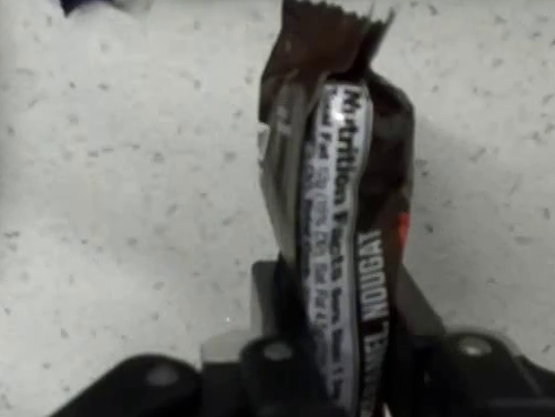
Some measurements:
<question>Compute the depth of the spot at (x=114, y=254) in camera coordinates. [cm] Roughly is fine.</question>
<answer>23</answer>
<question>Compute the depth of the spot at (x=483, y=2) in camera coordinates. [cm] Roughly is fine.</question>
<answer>20</answer>
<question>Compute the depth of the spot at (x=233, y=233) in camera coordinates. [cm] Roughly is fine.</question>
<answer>23</answer>
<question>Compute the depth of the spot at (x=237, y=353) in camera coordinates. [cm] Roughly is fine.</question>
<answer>13</answer>
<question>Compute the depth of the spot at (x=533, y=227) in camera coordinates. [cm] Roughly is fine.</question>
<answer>23</answer>
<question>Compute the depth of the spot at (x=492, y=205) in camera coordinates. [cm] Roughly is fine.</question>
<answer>22</answer>
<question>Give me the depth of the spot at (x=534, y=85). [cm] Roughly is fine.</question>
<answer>21</answer>
